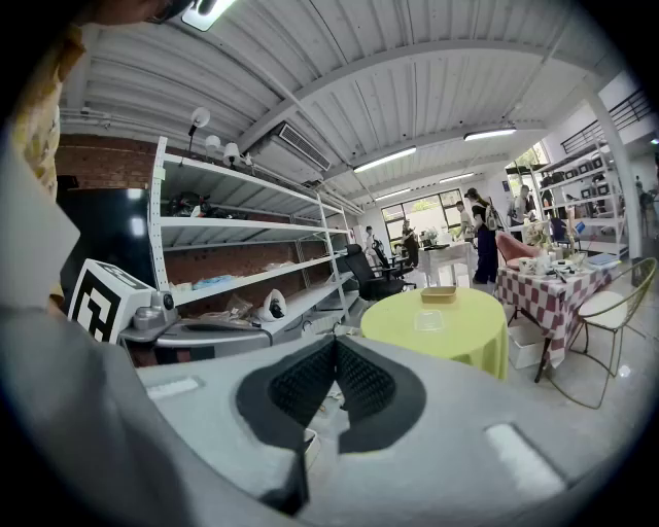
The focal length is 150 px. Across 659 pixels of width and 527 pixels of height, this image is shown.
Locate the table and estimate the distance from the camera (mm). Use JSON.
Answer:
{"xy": [463, 340], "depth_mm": 364}

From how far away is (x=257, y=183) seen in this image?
1260 mm

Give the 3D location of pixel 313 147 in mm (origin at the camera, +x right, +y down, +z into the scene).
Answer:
(-307, -1740, 2103)

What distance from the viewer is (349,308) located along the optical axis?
9.267ft

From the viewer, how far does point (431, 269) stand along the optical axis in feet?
6.553

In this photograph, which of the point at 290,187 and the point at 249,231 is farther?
the point at 290,187

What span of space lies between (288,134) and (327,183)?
2.434 m

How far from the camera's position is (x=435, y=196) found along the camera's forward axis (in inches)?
201.27

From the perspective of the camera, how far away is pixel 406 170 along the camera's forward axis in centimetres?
401.1

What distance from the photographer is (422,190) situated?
524.6cm

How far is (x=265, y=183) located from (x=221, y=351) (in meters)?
1.592

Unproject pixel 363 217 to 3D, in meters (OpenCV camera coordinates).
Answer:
(1.254, -1.770, 6.265)

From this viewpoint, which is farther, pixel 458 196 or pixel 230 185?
pixel 458 196

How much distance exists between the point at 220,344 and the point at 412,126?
3.528 m

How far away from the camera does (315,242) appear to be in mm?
3222

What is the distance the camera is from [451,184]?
4.803 meters

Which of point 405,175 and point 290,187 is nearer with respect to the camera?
point 290,187

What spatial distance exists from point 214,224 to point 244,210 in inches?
41.57
